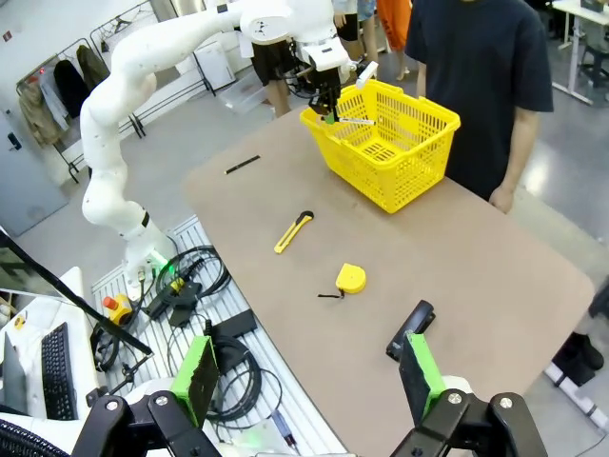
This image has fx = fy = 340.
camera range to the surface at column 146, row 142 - 3.663 meters
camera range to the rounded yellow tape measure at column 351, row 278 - 0.709 meters
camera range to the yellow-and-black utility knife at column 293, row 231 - 0.860 meters
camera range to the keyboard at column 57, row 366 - 0.847 meters
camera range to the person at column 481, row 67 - 0.712 meters
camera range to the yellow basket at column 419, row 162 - 0.717 meters
